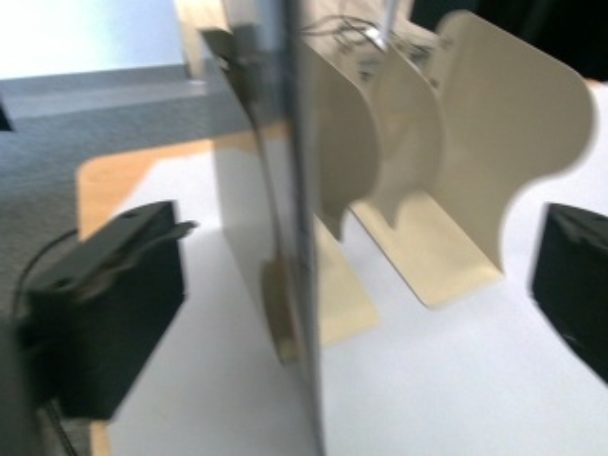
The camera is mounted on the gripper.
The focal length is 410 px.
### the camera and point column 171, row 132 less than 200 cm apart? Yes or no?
yes

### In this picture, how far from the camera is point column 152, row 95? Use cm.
172.0 cm

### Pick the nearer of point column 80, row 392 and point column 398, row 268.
point column 80, row 392

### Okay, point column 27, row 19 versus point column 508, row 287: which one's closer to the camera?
point column 508, row 287

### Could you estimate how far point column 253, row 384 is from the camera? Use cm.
27.9 cm

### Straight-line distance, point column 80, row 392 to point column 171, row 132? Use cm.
161.5 cm

